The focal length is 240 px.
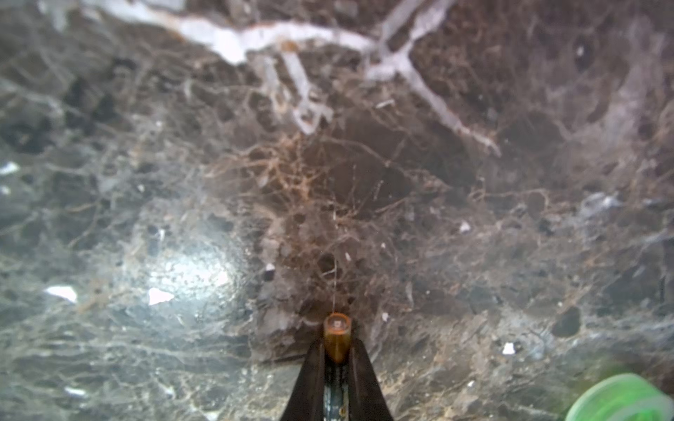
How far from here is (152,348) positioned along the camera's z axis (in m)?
0.086

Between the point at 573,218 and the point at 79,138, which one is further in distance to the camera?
the point at 573,218

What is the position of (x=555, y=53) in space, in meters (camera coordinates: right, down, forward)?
(0.070, -0.049, 0.074)

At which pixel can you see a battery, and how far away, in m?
[337,330], 0.088 m

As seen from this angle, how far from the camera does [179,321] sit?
85 mm

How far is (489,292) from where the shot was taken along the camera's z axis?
100mm

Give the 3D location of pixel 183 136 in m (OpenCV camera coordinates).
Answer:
(-0.043, -0.022, 0.068)

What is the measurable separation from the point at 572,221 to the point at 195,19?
14.4 cm

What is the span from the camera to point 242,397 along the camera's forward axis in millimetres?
99

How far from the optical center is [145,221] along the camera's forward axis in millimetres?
73

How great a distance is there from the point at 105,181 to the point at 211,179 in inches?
1.14

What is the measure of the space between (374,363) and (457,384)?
47 mm

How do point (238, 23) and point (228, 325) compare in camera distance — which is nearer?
point (238, 23)

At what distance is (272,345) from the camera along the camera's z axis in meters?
0.093

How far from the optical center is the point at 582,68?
77 mm

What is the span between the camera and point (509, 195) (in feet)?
0.286

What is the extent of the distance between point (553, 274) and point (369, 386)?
0.094 meters
